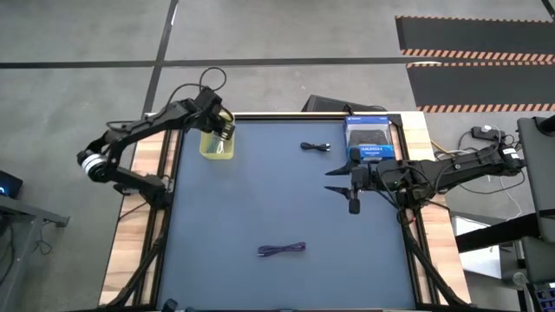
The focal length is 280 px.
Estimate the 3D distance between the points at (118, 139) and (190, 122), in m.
0.199
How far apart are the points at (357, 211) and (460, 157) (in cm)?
30.7
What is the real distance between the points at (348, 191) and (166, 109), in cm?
55.4
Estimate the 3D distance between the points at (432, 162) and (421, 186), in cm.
7.7
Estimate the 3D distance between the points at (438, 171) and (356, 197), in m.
0.220
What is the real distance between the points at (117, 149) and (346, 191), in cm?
60.0
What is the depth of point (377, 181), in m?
0.746
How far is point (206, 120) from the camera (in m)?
0.892
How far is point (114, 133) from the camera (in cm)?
67.8
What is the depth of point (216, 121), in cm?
96.1
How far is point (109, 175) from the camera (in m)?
0.693
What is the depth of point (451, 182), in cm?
84.6
